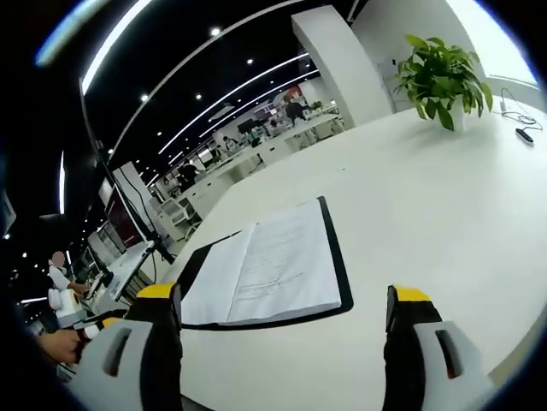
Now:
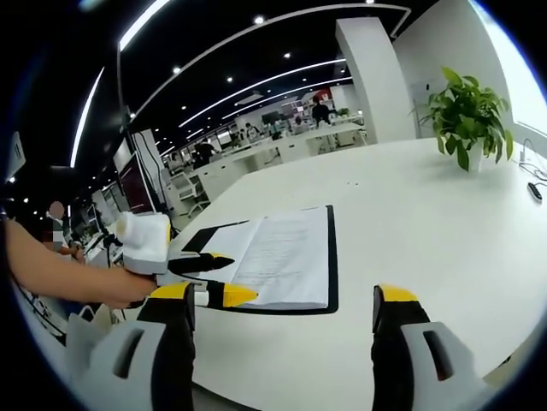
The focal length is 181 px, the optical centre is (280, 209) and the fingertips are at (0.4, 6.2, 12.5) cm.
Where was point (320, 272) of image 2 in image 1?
[324, 269]
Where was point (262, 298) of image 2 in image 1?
[268, 310]
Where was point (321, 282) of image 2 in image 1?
[328, 280]
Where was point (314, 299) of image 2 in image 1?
[324, 300]
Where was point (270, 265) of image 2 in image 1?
[270, 272]
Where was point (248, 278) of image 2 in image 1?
[249, 291]
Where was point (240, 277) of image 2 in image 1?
[241, 292]
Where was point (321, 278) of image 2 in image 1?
[327, 276]
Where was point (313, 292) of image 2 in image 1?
[321, 292]
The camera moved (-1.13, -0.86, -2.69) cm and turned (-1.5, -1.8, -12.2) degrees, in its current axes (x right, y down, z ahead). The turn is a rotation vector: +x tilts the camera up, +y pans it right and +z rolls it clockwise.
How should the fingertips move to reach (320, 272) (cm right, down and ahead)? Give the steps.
Same point in image 1: (324, 269)
Lens distortion: small
Without the rotation = (324, 269) rotated by (1.5, 1.8, 12.2) degrees = (316, 273)
Shift in x = 316 - 320 = -4 px, too small to triangulate
Depth by eye ~ 28.0 cm
Right of the camera ~ 6.5 cm
Down from the camera ~ 10.4 cm
From the fingertips = (right, down, depth) - fingertips = (6.5, 10.4, 28.0) - (0.4, 6.2, 12.5) = (6.1, 4.2, 15.5) cm
Between the fingers? no
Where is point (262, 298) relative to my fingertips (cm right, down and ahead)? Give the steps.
Same point in image 1: (268, 310)
Lens distortion: too large to triangulate
Depth by eye ~ 26.9 cm
Right of the camera ~ -2.9 cm
Down from the camera ~ 14.5 cm
From the fingertips = (right, down, depth) - fingertips = (-2.9, 14.5, 26.9) - (0.4, 6.2, 12.5) = (-3.3, 8.3, 14.4) cm
Between the fingers? no
